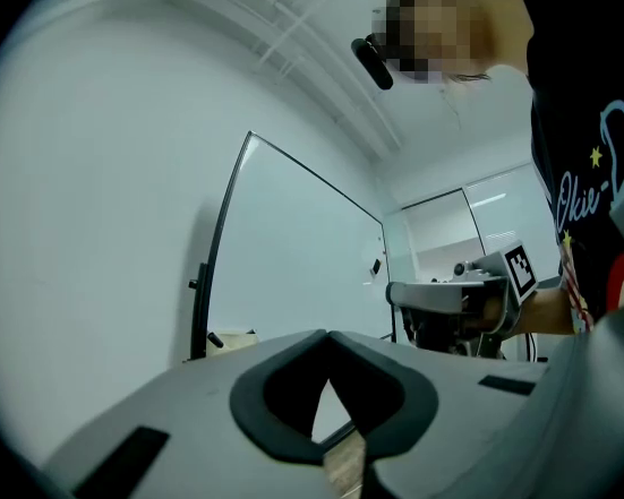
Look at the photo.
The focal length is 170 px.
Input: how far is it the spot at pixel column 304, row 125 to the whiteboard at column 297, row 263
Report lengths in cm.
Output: 150.2cm
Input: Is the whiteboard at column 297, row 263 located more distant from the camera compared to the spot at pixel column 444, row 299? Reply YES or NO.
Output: YES
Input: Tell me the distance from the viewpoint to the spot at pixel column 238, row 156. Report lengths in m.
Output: 0.549m
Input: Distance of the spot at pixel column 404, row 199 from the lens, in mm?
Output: 2095mm
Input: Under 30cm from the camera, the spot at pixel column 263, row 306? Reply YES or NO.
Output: NO
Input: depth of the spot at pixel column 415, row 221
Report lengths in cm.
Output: 201.3cm
